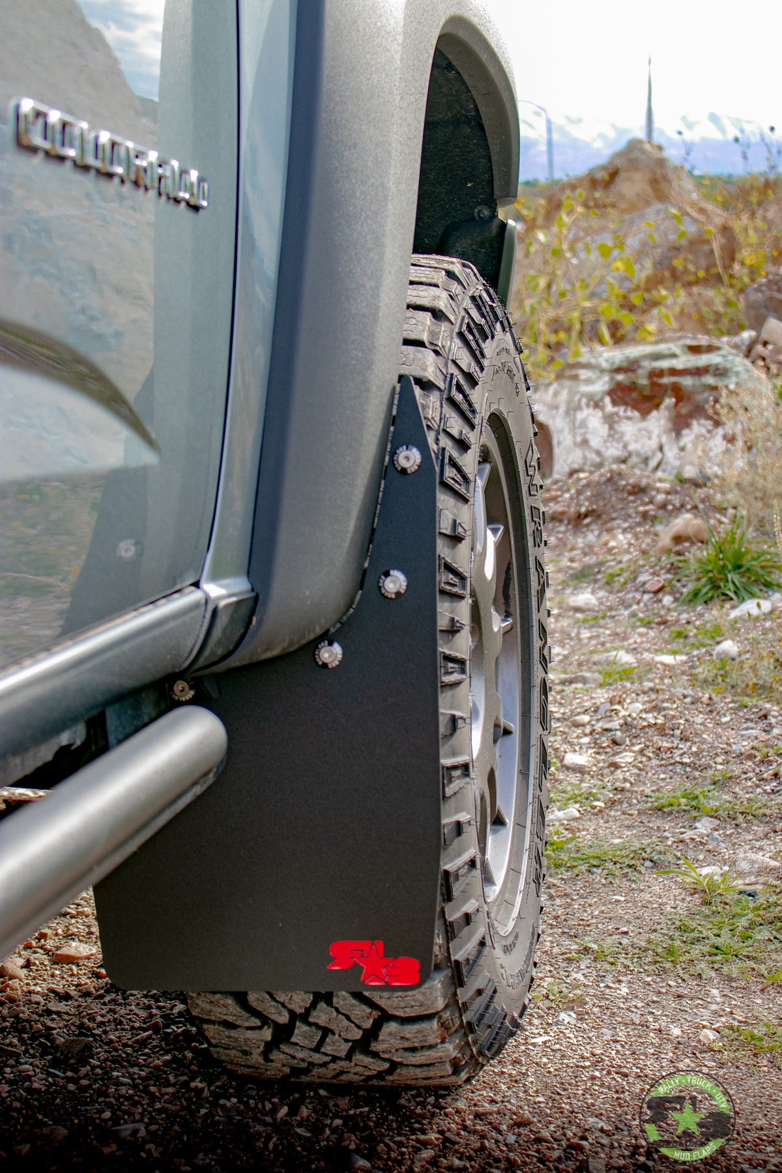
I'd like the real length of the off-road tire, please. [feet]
about 2.4 feet
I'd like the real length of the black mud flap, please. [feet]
about 1.7 feet
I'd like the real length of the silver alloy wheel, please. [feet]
about 1.8 feet
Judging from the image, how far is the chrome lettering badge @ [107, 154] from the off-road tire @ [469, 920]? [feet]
about 2.4 feet
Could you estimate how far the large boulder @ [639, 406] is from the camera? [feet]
about 12.9 feet
